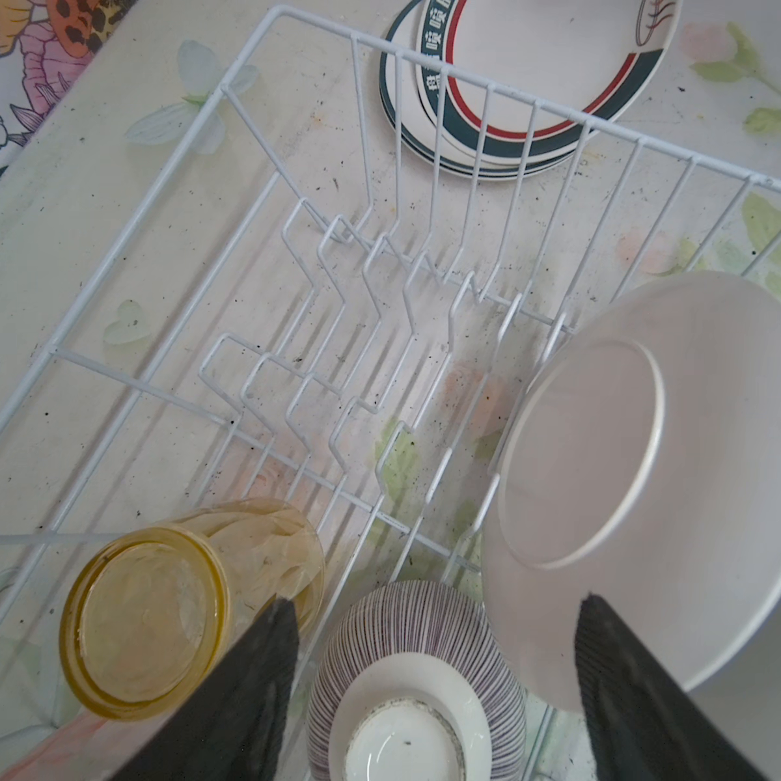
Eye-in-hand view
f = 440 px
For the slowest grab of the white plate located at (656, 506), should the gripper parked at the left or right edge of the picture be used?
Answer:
left
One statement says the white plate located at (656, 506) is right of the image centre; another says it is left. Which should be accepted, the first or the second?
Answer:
the first
